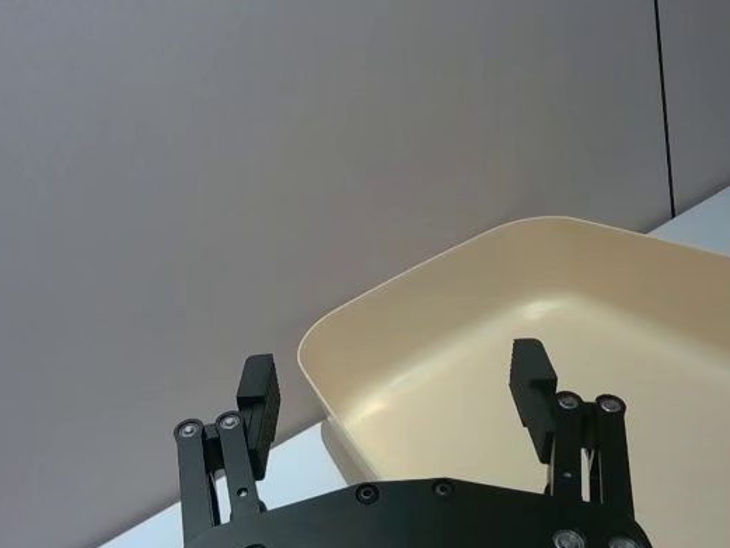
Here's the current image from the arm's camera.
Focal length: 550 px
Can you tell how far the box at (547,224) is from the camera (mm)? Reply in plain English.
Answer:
Estimated at 451 mm.
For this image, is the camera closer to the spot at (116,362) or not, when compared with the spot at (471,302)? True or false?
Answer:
True.
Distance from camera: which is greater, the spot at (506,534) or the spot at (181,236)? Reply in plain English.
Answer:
The spot at (181,236), I'd say.
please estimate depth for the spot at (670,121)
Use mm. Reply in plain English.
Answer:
Estimated at 518 mm.
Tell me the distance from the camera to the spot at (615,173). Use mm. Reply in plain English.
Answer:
Close to 507 mm.
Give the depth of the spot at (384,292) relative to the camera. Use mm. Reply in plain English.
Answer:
428 mm, roughly.
